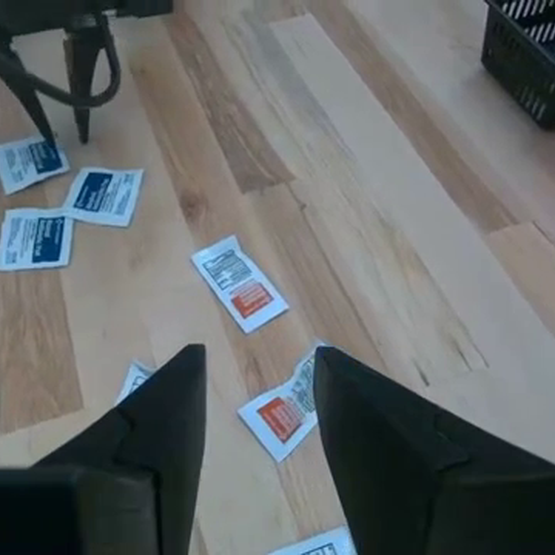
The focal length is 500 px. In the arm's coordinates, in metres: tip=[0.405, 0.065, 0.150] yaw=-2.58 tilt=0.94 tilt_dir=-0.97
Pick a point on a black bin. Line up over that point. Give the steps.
Black bin: pixel (532, 59)
Spot straight below the gripper: (256, 498)
Error right in the image ≈ 0.203 m
Error up in the image ≈ 0.269 m
Image right, in the arm's axes = (cos(yaw), sin(yaw)) = (cos(-2.58), sin(-2.58)) = (-0.846, -0.533)
Image up, in the arm's axes = (-sin(yaw), cos(yaw)) = (0.533, -0.846)
Move = error right × image right + error up × image up = 0.203 × (-0.846, -0.533) + 0.269 × (0.533, -0.846) = (-0.028, -0.336) m
Target = tip + move = (0.405, 0.065) + (-0.028, -0.336) = (0.377, -0.271) m
Length of the move = √((-0.028)² + (-0.336)²) = 0.337 m
Lined up before moving (within 0.02 m)? 0.337 ≥ 0.02, so no
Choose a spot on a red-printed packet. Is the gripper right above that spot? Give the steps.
Red-printed packet: pixel (248, 295)
Spot straight below the gripper: (256, 498)
Error right in the image ≈ 0.000 m
Error up in the image ≈ 0.113 m
Image right, in the arm's axes = (cos(yaw), sin(yaw)) = (cos(-2.58), sin(-2.58)) = (-0.846, -0.533)
Image up, in the arm's axes = (-sin(yaw), cos(yaw)) = (0.533, -0.846)
Move = error right × image right + error up × image up = 0.000 × (-0.846, -0.533) + 0.113 × (0.533, -0.846) = (0.060, -0.096) m
Target = tip + move = (0.405, 0.065) + (0.060, -0.096) = (0.465, -0.031) m
Length of the move = √(0.060² + (-0.096)²) = 0.113 m
Lined up (within 0.02 m)? 0.113 ≥ 0.02, so no
